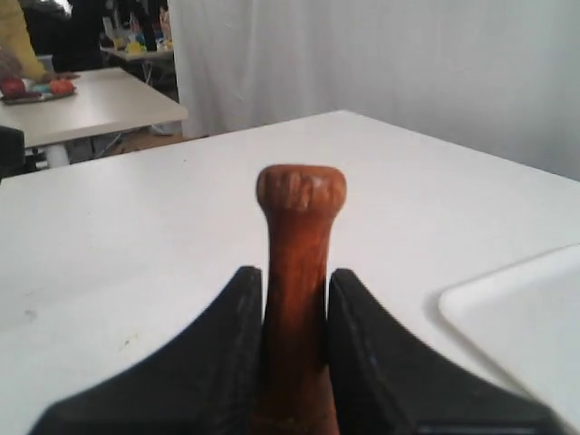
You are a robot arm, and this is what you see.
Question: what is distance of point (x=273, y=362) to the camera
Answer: 7.1 cm

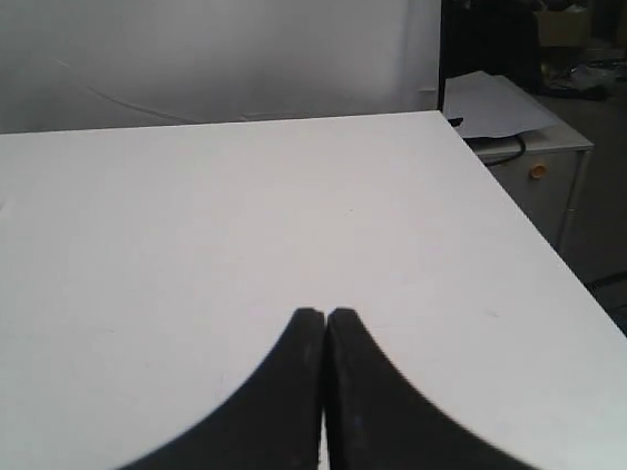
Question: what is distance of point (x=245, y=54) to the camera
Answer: 75.3 cm

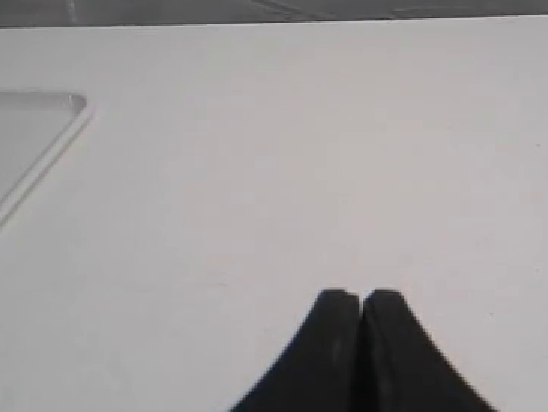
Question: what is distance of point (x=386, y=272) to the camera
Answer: 40.3 cm

